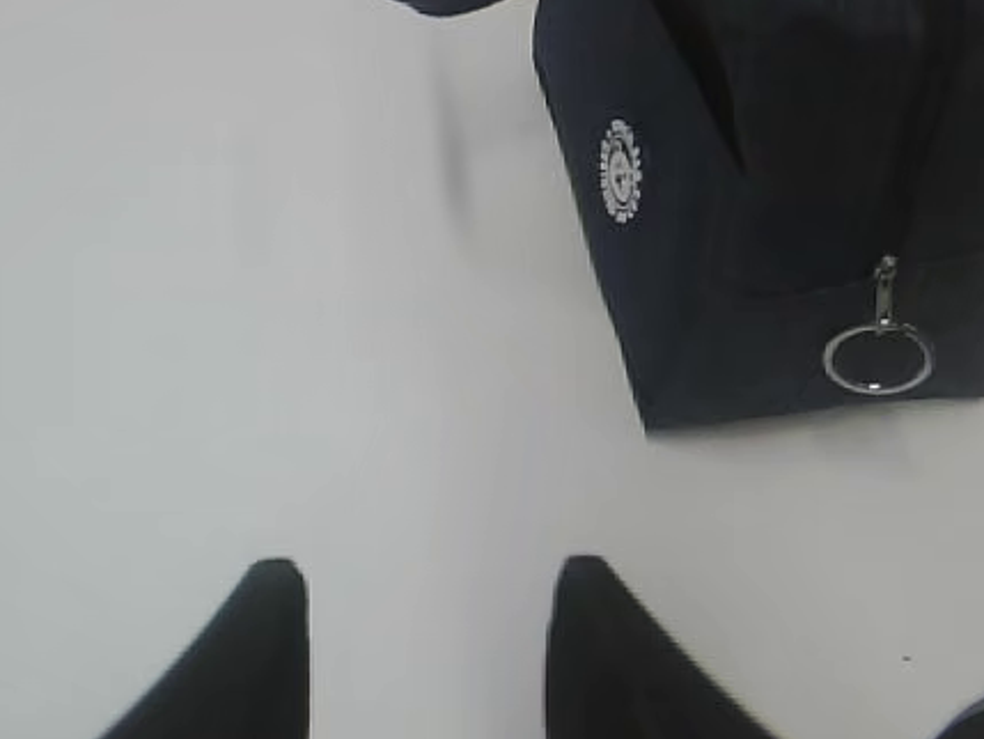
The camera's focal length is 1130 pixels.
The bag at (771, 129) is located 22 centimeters from the end effector's fingertips.
